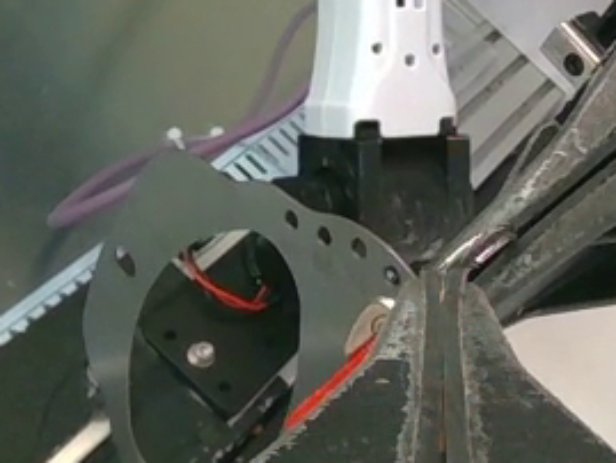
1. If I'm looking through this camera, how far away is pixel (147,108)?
About 0.622 metres
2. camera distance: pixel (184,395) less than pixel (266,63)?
Yes
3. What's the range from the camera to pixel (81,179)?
About 0.580 metres
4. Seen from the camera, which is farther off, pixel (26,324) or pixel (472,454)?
Pixel (26,324)
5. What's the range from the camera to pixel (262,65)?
About 0.676 metres
